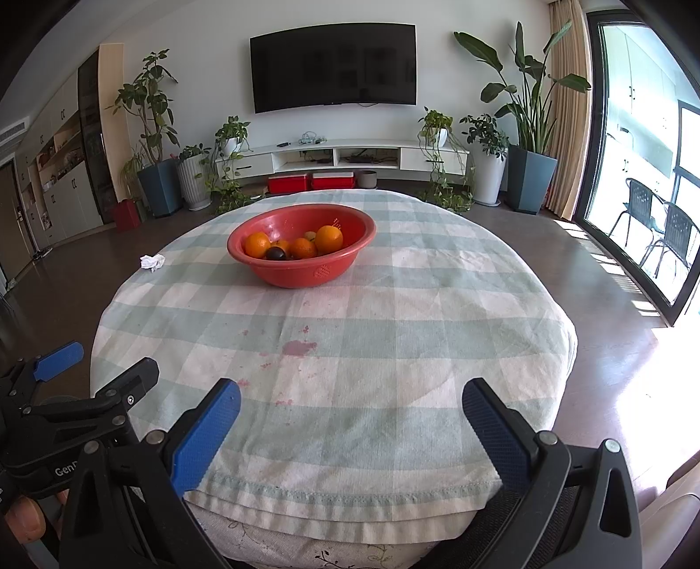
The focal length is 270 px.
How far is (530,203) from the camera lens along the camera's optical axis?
1.84 m

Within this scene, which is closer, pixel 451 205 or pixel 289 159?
pixel 451 205

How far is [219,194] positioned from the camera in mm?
2230

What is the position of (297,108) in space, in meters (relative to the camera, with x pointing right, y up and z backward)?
(-0.443, 1.504, -1.925)

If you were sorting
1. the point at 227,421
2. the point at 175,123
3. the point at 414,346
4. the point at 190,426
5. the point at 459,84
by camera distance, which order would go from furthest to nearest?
the point at 175,123 > the point at 459,84 > the point at 414,346 > the point at 227,421 > the point at 190,426

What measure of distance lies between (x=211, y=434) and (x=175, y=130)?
2.92m

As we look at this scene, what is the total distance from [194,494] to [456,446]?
0.667ft

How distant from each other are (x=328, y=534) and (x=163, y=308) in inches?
13.20

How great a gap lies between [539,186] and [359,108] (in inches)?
63.52

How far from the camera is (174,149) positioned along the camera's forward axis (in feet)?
6.57

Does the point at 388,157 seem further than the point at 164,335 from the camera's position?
Yes

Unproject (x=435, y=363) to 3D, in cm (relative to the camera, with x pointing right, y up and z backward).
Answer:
(8.0, -7.3, -23.5)

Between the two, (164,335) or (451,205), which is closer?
(164,335)

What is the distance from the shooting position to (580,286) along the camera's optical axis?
3.646 feet

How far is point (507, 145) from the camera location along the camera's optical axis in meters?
1.63

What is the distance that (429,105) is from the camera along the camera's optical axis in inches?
71.15

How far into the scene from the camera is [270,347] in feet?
0.85

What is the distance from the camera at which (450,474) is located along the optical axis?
14.6 centimetres

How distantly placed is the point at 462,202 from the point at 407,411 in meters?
1.94

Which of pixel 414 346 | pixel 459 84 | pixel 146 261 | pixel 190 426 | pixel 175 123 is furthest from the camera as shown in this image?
pixel 175 123

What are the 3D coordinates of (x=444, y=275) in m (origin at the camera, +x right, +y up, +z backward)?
(0.127, 0.013, -0.348)

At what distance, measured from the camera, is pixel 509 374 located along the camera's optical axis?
0.22 m

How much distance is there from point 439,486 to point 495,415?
0.11 meters
